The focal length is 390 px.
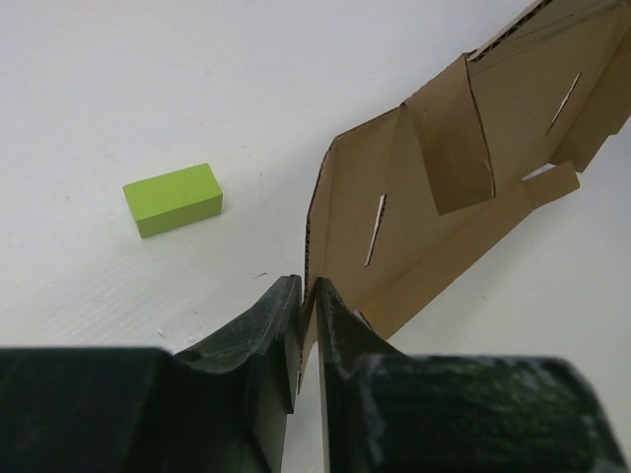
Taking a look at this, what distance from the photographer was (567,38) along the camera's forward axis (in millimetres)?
186

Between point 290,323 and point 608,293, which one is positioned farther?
point 608,293

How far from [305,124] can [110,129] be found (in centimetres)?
13.7

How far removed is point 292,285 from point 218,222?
135mm

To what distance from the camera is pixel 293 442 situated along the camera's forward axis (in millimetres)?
204

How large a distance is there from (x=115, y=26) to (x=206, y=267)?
0.700ft

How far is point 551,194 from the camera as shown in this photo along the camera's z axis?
12.66 inches

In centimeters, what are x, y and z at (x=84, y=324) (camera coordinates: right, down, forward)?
(-12.5, 4.5, 20.3)

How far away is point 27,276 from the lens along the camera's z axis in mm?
206

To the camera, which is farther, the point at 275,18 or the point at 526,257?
the point at 275,18

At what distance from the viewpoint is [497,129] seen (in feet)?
0.65

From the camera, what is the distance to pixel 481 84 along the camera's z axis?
0.15 m

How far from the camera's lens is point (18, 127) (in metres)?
0.24

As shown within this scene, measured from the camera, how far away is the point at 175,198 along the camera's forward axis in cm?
22.1

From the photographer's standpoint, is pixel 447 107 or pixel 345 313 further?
pixel 447 107

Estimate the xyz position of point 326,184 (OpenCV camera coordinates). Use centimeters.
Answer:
(0.2, -1.8, 12.7)

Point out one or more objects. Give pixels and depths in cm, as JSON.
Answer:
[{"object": "box", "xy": [463, 168], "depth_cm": 14.5}, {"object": "small yellow-green block", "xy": [173, 198], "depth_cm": 22.1}]

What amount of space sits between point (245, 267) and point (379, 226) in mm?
100
